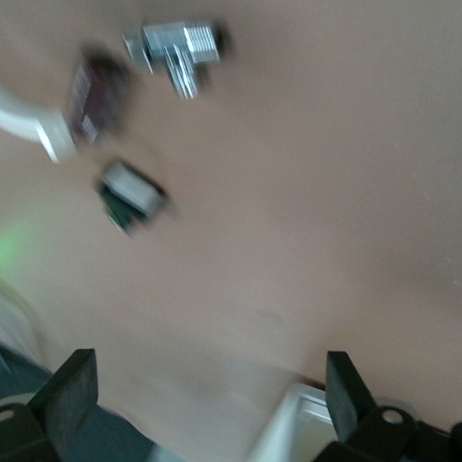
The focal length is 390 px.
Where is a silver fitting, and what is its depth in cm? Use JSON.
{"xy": [179, 46], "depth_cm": 22.8}
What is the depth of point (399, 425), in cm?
10.0
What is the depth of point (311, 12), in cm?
21.1
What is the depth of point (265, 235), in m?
0.325
